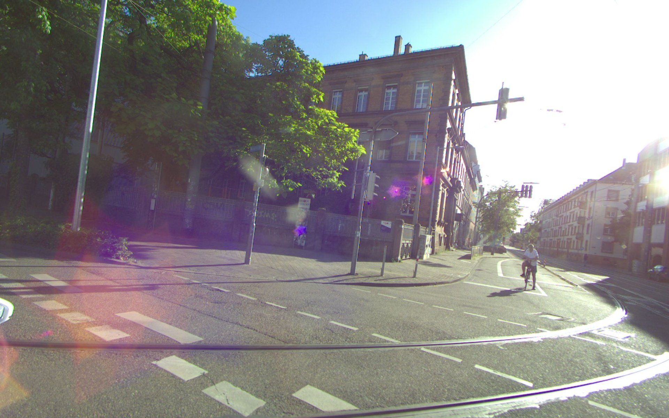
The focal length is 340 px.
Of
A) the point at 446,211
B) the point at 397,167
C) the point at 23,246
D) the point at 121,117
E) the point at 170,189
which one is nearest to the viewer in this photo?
the point at 23,246

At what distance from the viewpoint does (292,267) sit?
10.7 meters

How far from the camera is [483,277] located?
55.9ft

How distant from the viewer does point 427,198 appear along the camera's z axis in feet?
88.6

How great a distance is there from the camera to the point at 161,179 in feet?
53.7

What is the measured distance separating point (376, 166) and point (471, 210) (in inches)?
1678

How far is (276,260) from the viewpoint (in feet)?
38.0

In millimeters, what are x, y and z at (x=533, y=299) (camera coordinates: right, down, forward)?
(6432, 2528, 11195)

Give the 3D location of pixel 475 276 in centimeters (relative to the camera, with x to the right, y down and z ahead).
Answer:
(707, 282, 1740)

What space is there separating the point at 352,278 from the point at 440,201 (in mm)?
19573

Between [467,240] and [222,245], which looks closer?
[222,245]

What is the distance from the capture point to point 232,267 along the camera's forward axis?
31.6 ft

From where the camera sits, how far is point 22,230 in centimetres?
907

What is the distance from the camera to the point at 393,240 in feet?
53.3

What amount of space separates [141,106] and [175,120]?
122 cm

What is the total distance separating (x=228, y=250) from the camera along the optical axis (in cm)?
1230

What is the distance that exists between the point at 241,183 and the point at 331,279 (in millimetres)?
30842

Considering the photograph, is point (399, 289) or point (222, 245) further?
point (222, 245)

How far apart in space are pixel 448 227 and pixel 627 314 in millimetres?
23052

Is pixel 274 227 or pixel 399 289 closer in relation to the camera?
pixel 399 289

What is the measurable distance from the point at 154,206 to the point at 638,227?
57629 millimetres

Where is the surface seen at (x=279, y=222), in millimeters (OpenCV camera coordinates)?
(-2500, 186, 15280)

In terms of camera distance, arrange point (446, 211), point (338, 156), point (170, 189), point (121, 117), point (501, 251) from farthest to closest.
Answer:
point (501, 251) > point (446, 211) > point (170, 189) > point (338, 156) > point (121, 117)
